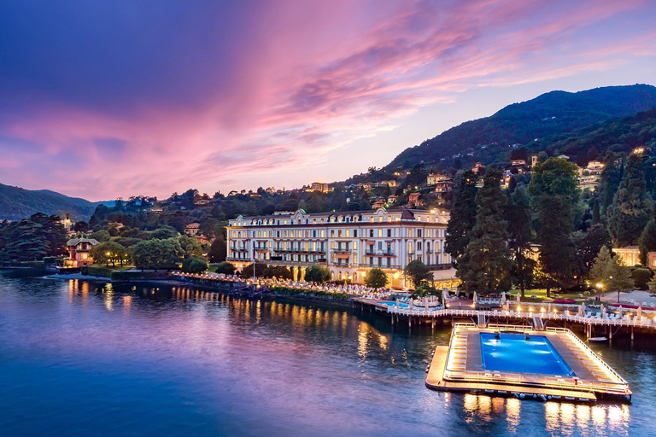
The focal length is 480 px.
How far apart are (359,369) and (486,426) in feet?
45.2

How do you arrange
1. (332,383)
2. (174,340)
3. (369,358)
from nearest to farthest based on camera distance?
(332,383) < (369,358) < (174,340)

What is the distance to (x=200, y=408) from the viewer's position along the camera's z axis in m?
33.9

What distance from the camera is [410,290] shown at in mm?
77938

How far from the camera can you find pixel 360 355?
46.7 m

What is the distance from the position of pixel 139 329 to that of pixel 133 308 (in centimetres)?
1886

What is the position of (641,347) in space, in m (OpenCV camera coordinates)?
(31.81, 13.15, 49.00)

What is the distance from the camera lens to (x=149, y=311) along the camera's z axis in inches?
2923

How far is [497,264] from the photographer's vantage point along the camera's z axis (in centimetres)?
6353

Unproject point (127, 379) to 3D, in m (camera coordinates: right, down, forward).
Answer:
(-16.66, 13.39, 40.09)

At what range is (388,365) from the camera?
43.2 m

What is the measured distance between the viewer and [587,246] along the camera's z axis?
73.2 m

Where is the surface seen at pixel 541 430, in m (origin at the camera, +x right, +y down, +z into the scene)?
(13.17, 13.06, 29.67)

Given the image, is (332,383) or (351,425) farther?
(332,383)

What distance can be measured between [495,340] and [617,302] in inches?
905

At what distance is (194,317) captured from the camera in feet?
223

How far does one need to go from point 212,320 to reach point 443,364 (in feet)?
116

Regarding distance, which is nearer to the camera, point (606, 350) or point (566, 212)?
point (606, 350)

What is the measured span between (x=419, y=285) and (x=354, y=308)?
38.3 feet

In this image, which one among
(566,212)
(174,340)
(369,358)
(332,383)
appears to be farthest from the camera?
(566,212)

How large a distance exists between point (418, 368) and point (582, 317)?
2380 centimetres

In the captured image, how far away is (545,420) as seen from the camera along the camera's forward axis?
31.1 metres

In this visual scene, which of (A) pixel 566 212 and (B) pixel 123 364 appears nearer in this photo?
(B) pixel 123 364
